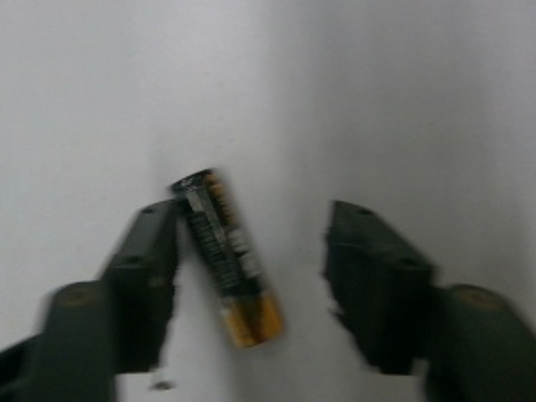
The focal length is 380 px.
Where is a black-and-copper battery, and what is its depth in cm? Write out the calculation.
Location: (253, 320)
Opposite edges: (194, 173), (262, 340)
Span in pixels = sqrt((262 - 194)^2 + (340 - 173)^2) = 180 px
True span: about 5.0 cm
Depth = focal length * true span / span in pixels = 380 * 5.0 / 180 = 10.6 cm
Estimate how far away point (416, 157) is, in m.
0.113
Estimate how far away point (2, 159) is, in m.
0.117
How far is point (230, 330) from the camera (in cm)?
11.7
